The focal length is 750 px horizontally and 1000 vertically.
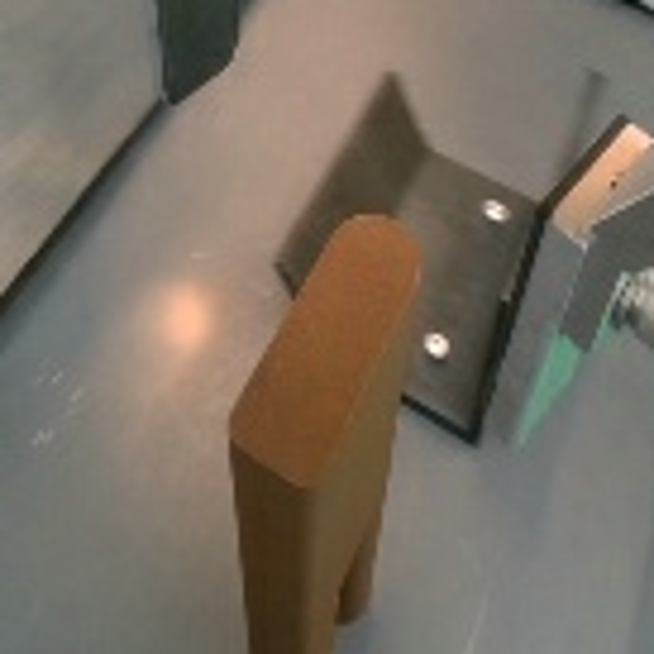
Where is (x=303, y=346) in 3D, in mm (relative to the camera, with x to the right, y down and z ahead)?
(-6, 3, 174)

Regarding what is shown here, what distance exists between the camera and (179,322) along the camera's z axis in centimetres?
36.7

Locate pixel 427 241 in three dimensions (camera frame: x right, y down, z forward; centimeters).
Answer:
(5.1, -3.3, 38.7)

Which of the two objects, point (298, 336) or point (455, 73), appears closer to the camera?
point (298, 336)

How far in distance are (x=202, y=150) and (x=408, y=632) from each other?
0.234 meters

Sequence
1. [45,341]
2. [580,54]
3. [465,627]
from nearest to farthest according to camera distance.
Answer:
[465,627] < [45,341] < [580,54]

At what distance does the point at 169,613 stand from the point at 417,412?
0.130 metres

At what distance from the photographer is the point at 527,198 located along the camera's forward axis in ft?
1.328

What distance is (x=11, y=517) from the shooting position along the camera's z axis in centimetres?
31.4

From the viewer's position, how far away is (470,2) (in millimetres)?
498

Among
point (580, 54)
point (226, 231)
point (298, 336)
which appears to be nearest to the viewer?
point (298, 336)

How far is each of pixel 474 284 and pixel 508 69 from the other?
14.2cm

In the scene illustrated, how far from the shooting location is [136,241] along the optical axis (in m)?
0.391

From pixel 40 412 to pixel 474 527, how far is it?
0.655ft

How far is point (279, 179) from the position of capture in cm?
41.6

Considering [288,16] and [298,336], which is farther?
[288,16]

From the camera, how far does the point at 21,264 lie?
1.200ft

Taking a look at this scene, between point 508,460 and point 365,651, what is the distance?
94 millimetres

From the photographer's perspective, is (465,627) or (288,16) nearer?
(465,627)

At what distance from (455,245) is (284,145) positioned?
10.9 centimetres

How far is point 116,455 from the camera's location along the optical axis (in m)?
0.331

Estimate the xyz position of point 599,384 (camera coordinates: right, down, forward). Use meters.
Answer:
(0.128, 0.020, 0.358)

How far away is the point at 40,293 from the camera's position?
37.2 centimetres
